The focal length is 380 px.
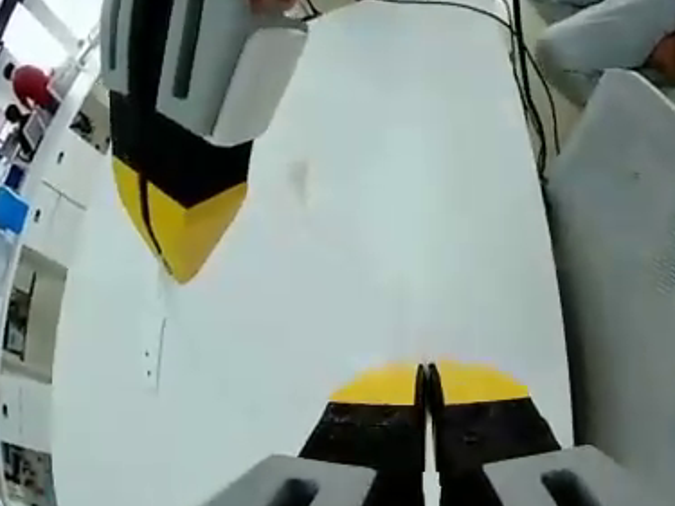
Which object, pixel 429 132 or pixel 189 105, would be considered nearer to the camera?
pixel 189 105

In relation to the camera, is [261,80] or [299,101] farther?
[299,101]

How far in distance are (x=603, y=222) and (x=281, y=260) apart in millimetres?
374

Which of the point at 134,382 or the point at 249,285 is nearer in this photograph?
the point at 249,285

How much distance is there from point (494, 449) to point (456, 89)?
0.468 metres

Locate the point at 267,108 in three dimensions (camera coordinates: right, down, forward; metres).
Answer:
(-0.019, -0.036, 0.092)

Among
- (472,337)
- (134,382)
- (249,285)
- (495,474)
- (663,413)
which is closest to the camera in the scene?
(495,474)

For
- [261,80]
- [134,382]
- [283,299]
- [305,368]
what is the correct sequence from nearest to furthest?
[261,80] < [305,368] < [283,299] < [134,382]

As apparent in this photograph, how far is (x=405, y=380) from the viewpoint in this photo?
10.0 centimetres

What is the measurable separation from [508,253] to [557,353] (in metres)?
0.110

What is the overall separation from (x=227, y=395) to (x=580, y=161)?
1.591 feet

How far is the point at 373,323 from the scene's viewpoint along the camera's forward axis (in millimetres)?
396

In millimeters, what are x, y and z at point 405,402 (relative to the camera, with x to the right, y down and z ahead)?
(15, 37, 88)

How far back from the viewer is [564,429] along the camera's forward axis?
261 millimetres

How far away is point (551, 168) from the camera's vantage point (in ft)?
1.078

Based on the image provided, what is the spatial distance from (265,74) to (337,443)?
0.268 ft

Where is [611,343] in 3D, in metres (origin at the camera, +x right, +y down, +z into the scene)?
(0.221, 0.087, 0.255)

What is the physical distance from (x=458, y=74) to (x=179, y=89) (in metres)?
0.461

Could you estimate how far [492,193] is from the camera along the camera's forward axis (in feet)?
1.215

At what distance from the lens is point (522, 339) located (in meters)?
0.309

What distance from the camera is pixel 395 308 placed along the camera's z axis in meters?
0.389

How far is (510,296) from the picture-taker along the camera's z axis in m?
0.329

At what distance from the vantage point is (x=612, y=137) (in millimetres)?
225
